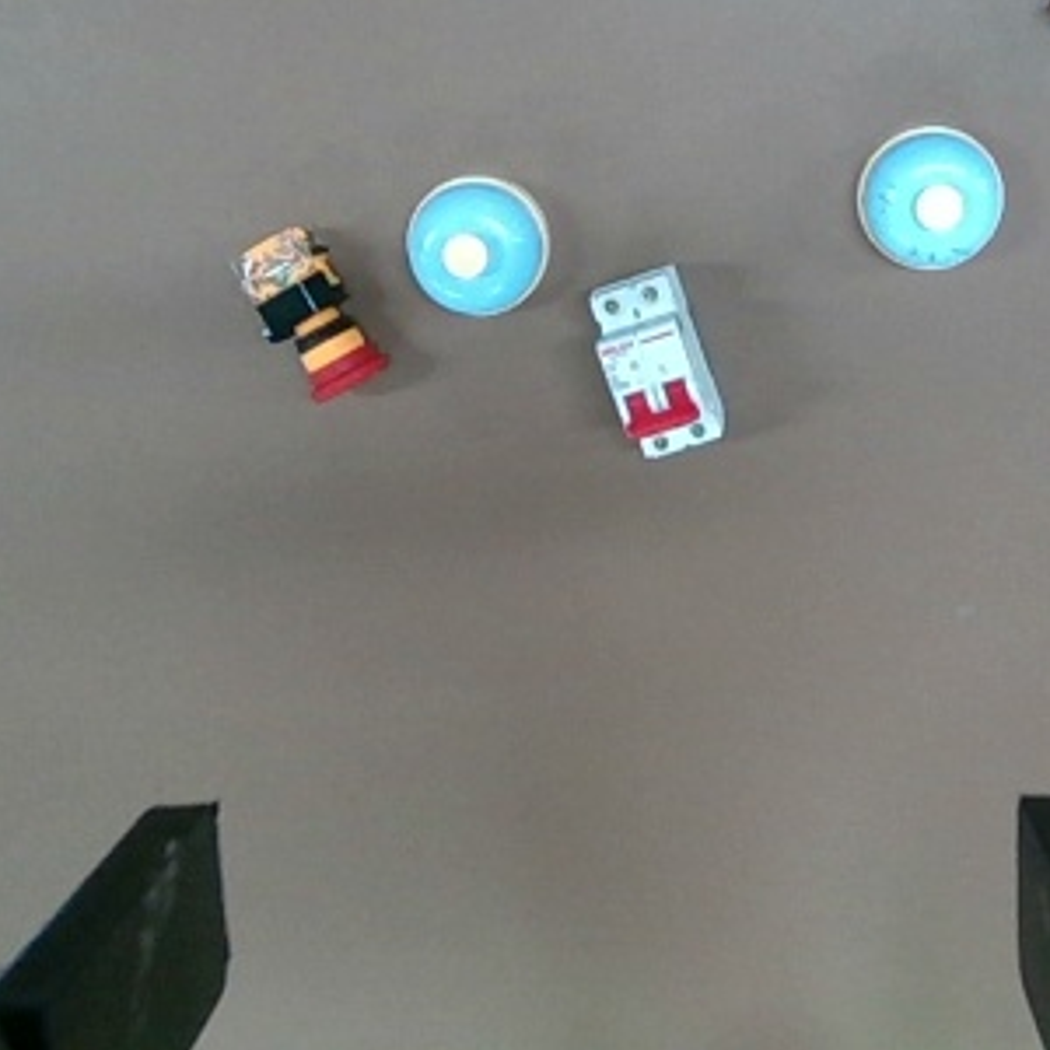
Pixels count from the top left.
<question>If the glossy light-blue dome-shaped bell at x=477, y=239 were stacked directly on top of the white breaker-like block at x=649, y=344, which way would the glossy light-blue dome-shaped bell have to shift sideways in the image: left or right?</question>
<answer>right</answer>
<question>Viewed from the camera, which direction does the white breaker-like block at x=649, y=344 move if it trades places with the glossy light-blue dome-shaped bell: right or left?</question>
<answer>left</answer>
